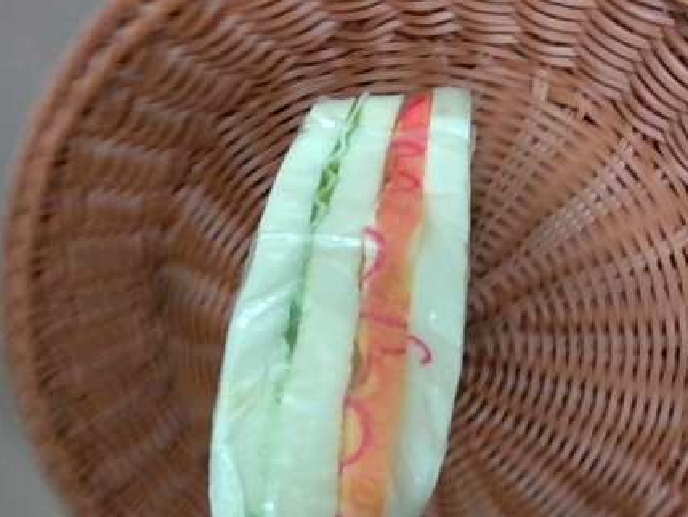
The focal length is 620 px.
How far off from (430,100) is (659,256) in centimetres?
10.5

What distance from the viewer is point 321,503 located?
11.5 centimetres

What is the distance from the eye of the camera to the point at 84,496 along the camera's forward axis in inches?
9.43

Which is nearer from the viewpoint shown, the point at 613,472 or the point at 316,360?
the point at 316,360

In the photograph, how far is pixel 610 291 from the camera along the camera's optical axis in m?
0.216

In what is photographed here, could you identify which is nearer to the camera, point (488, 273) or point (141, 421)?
point (488, 273)

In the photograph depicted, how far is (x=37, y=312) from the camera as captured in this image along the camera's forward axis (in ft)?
0.758

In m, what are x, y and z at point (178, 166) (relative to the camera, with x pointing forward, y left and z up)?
(0.247, 0.063, 0.035)

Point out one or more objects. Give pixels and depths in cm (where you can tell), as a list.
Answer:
- wicker basket (661, 228): 20.9 cm
- clear-wrapped sandwich (342, 389)

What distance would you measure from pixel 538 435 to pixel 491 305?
56 mm

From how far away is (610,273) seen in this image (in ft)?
0.706

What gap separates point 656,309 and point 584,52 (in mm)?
91

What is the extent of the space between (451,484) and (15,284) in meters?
0.181

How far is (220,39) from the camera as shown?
210 millimetres

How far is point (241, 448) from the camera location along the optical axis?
12.0 centimetres

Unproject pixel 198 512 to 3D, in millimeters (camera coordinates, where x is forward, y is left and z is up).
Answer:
(262, 62, -109)

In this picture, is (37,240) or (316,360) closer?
(316,360)

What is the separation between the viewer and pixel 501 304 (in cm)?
22.9
